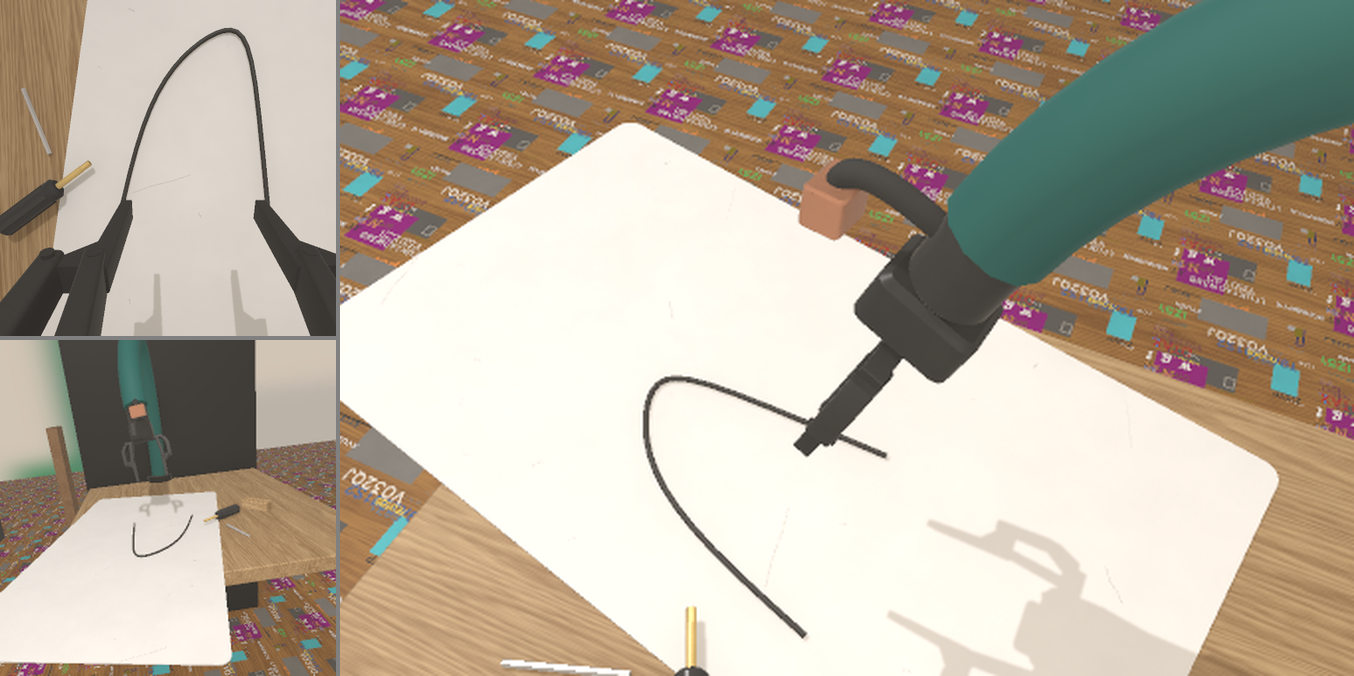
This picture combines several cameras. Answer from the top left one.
To aim at the driver bit at pixel (36, 121), where should the TCP go, across and up or down in m? A rough figure will do. Just the number. Count right and up as positive.
-0.15, 0.02
Where along the depth axis is the screwdriver at pixel (35, 203), counting from the camera in m? A rough figure will do. Just the number.
0.24
Sideways distance, fingertips to the screwdriver at pixel (35, 203) in m? A rough figure will do. Just the number. Positive means right.
-0.14
Distance from the jaw tips to the driver bit at pixel (36, 121) along the approach axis in m? A rough figure will do. Just the number.
0.15
